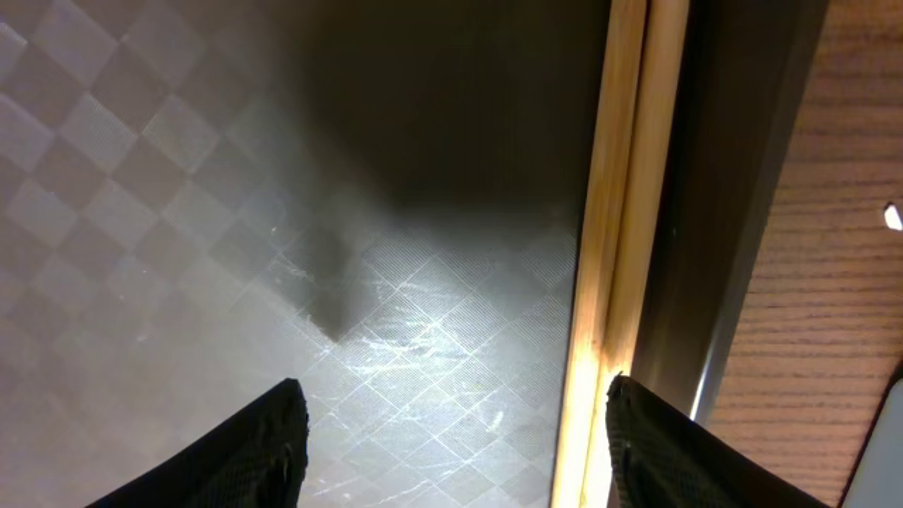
Q1. quick check: the chopsticks at (620, 212) left or right of the tool tip
A1. right

